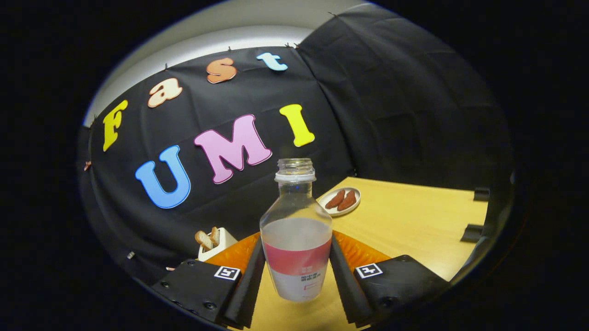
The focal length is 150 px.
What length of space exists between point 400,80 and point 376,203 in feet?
2.677

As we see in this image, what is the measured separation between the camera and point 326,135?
1000 millimetres

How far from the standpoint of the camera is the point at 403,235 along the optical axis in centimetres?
32.2

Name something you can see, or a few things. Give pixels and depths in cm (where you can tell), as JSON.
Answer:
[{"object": "clear uncapped bottle", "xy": [296, 230]}, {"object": "white toaster", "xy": [224, 240], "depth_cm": 38.3}, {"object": "small white plate", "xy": [340, 201], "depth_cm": 63.0}, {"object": "wooden table", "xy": [405, 220], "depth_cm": 37.5}]

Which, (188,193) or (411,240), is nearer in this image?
(411,240)

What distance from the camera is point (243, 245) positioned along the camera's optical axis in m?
0.109

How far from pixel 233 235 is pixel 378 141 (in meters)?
1.109

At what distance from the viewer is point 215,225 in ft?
1.992

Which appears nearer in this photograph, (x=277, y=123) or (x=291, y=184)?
(x=291, y=184)

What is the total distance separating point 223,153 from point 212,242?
0.467m

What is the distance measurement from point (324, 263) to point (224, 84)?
38.46 inches

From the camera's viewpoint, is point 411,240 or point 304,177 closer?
point 304,177

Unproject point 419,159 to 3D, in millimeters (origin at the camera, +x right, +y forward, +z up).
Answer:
(774, 735, 87)

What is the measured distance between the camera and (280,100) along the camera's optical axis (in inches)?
32.67

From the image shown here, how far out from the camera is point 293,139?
86.0cm

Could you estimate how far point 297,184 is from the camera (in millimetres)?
110

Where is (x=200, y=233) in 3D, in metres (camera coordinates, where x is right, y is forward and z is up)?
(-0.334, 0.395, -0.242)

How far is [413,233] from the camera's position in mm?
306
